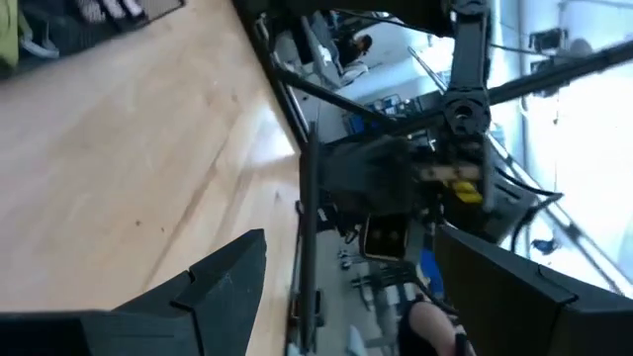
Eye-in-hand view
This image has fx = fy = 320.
(1) From where this photo was taken, how far away is the spot at 530,318?
Solution: 6.5 cm
(2) Estimate the camera's range to the spot at 507,210.
Solution: 28.7 cm
(3) what's the real distance the spot at 575,252 to the spot at 507,210
Solution: 401.7 cm
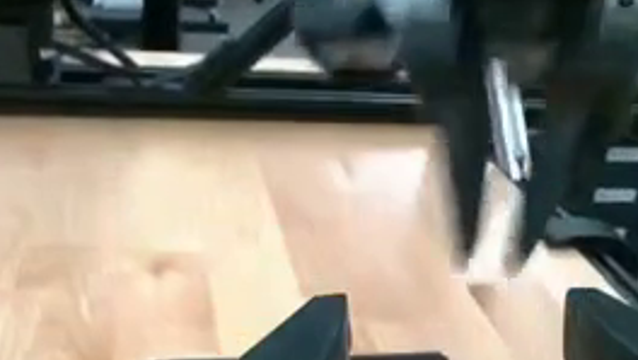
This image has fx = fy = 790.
(4) From where this photo was taken, how far away is the spot at 629,83?
Solution: 26.8 cm
(5) Estimate the camera's range to the spot at 177,358.
Solution: 35.5 cm
(6) what's the real distance the spot at 571,298 to the spot at 315,349
Solution: 3.8 cm
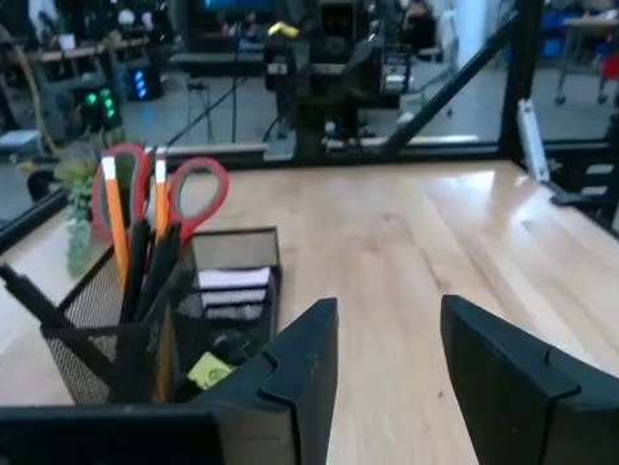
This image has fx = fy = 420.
(7) From where this photo was taken, how far away is the spot at 92,273?
Solution: 27.0 cm
(8) Estimate the camera's range to the spot at 596,124.
Solution: 351.0 cm
(9) what's the real distance the spot at 107,70 to the spot at 93,370
Solution: 526.7 cm
